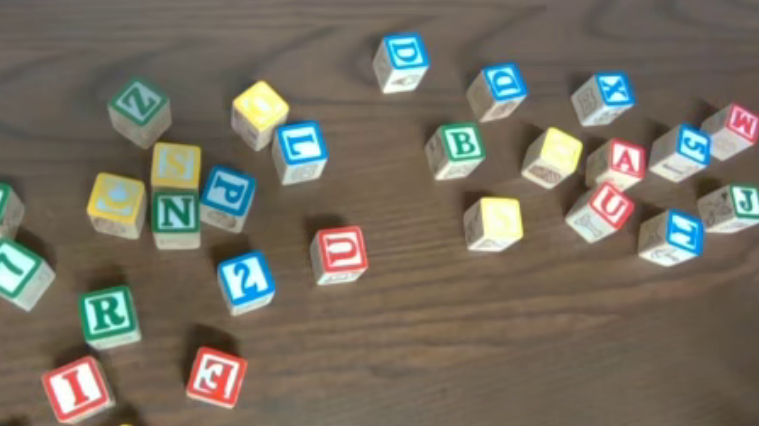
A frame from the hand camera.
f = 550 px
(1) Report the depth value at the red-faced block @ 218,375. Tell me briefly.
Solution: The z-distance from the camera to the red-faced block @ 218,375 is 33.1 centimeters.
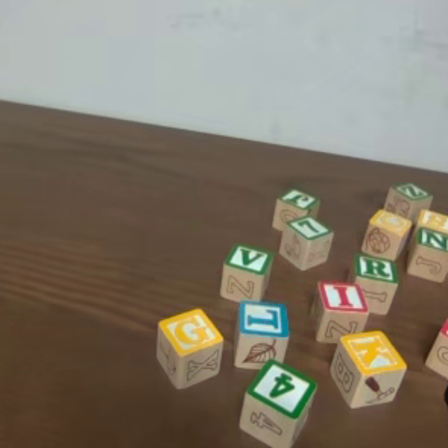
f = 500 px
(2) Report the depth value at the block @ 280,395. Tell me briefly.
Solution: The z-distance from the camera to the block @ 280,395 is 25.9 centimeters.
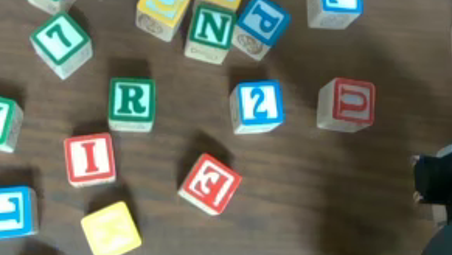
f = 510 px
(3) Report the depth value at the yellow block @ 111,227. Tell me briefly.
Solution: The z-distance from the camera to the yellow block @ 111,227 is 31.8 centimeters.
